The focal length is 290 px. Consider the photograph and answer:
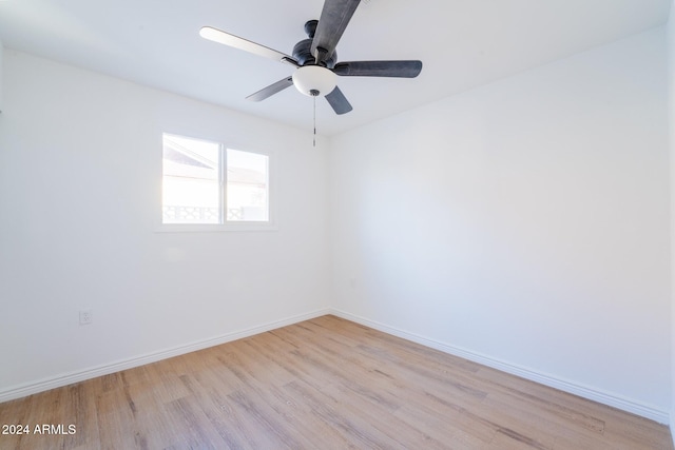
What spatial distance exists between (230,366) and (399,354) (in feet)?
5.27

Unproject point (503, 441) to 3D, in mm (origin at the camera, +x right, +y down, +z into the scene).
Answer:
(986, 1283, 1697)

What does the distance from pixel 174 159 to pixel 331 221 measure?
214cm

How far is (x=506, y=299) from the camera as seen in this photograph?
2.49 metres

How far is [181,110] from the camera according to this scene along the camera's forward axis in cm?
289

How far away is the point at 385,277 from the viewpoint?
3467 mm

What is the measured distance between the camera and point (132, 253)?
2.60 meters

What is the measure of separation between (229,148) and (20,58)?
5.38 ft

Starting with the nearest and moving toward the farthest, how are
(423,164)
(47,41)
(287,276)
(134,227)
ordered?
(47,41) < (134,227) < (423,164) < (287,276)

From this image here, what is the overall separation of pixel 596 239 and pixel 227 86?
129 inches

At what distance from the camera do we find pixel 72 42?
205 centimetres

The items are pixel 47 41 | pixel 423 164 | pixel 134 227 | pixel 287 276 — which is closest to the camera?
pixel 47 41

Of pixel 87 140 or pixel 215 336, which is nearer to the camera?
pixel 87 140

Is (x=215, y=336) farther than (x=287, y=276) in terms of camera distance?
No

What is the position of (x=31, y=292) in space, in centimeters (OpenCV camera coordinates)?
(-232, 51, 217)

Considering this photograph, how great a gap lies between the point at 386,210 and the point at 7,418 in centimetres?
348

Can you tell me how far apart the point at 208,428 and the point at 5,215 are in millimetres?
2126

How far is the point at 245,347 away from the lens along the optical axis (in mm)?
3014

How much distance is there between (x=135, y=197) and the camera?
2615mm

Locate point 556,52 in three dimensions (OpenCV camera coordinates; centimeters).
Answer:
(163, -129, 212)

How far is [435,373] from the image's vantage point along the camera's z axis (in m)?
2.47

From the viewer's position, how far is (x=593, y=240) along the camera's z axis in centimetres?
209
